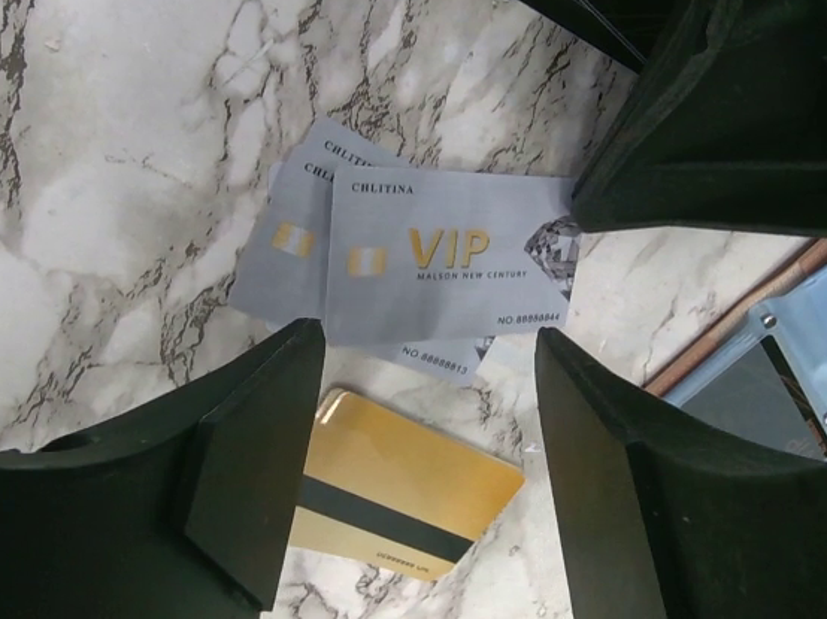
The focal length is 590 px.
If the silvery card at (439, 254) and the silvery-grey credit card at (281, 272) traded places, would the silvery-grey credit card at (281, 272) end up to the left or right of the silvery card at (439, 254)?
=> Right
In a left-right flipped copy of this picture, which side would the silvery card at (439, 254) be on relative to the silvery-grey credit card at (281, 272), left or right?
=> Left
